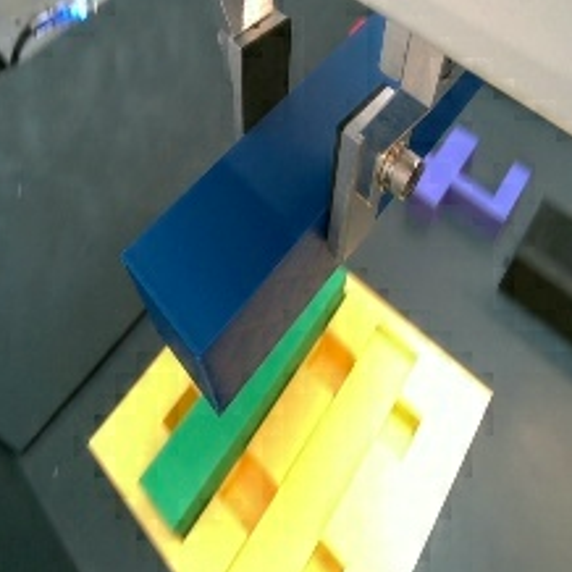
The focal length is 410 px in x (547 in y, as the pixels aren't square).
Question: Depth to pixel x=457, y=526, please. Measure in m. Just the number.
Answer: 0.345

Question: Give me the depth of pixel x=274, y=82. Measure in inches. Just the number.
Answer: 6.3

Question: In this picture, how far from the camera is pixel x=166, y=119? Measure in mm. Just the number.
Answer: 430

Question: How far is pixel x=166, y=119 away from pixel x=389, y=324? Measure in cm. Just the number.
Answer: 27.7

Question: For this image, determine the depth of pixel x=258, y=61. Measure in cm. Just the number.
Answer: 14.7

